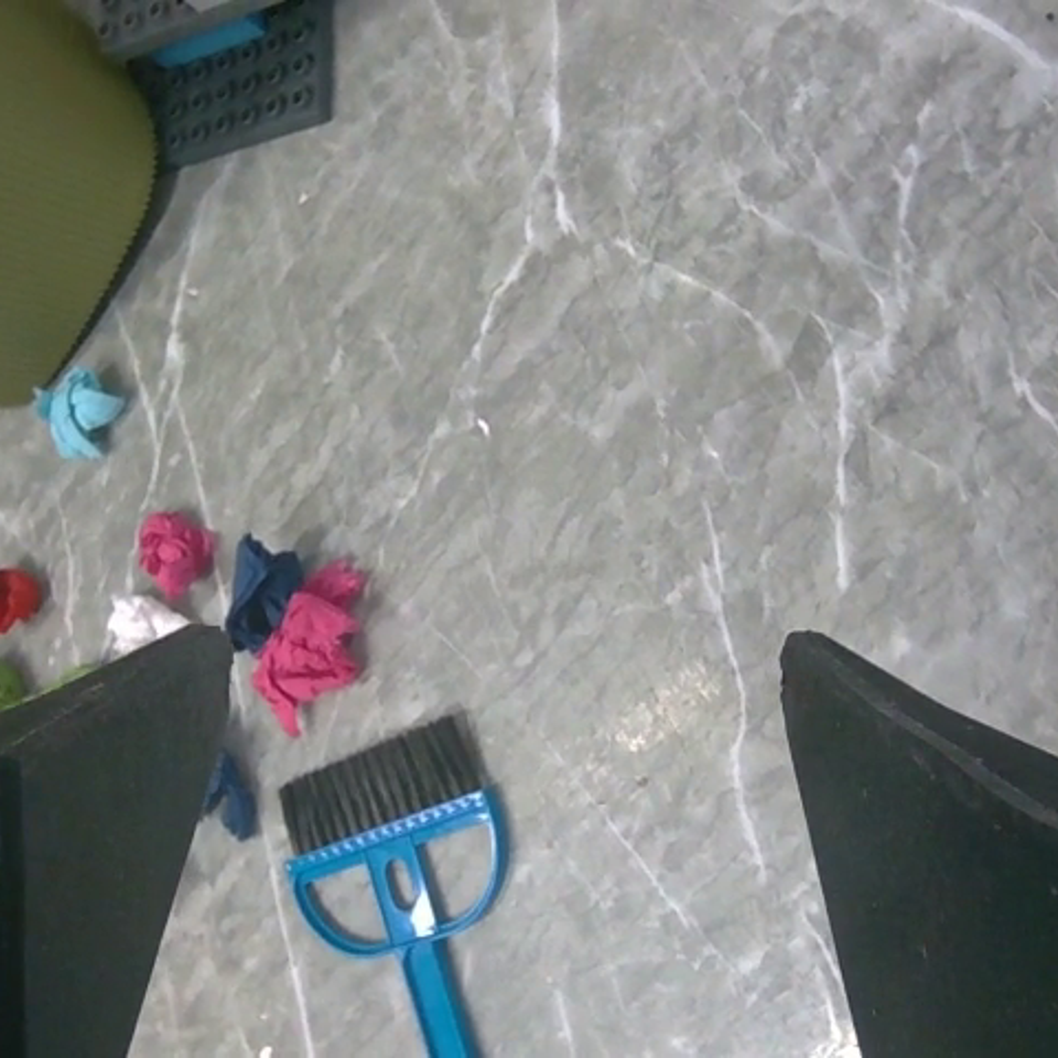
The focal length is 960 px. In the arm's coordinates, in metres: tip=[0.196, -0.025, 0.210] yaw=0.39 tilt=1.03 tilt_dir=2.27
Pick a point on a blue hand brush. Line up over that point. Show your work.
Blue hand brush: at (397, 794)
Going straight down, the gripper lands at: (796, 625)
Offset right in the image: about -0.161 m
Offset up in the image: about -0.070 m
Image right, in the arm's axes = (cos(yaw), sin(yaw)) = (cos(0.39), sin(0.39)) = (0.925, 0.380)
Image up, in the arm's axes = (-sin(yaw), cos(yaw)) = (-0.380, 0.925)
Move = offset right * image right + offset up * image up = -0.161 * (0.925, 0.380) + (-0.070) * (-0.380, 0.925) = (-0.122, -0.126) m
Goal = tip + move = (0.196, -0.025) + (-0.122, -0.126) = (0.074, -0.151) m
Distance to move = sqrt((-0.122)^2 + (-0.126)^2) = 0.175 m
Lined up to begin with (within 0.02 m)? 0.175 >= 0.02, so no
